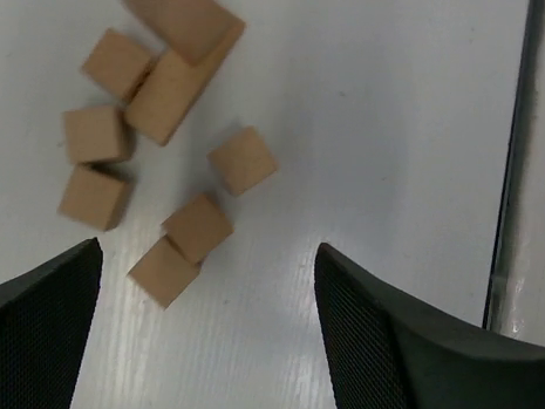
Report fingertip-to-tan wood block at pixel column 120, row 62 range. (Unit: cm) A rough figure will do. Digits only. 15
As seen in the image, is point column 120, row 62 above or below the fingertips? above
